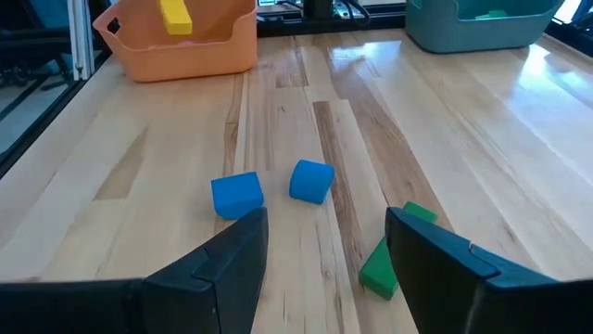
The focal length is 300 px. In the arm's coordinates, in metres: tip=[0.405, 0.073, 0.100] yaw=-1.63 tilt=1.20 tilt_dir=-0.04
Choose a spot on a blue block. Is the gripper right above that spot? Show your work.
Blue block: pixel (237, 195)
Where the gripper would land: (328, 332)
Offset right in the picture ~ -0.066 m
Offset up in the picture ~ 0.091 m
Picture right, in the arm's axes = (cos(yaw), sin(yaw)) = (cos(-1.63), sin(-1.63)) = (-0.059, -0.998)
Picture up, in the arm's axes = (-sin(yaw), cos(yaw)) = (0.998, -0.059)
Move = offset right * picture right + offset up * picture up = -0.066 * (-0.059, -0.998) + 0.091 * (0.998, -0.059) = (0.095, 0.060) m
Target = tip + move = (0.405, 0.073) + (0.095, 0.060) = (0.500, 0.133) m
Length of the move = sqrt(0.095**2 + 0.060**2) = 0.112 m
Lined up (within 0.02 m)? 0.112 >= 0.02, so no
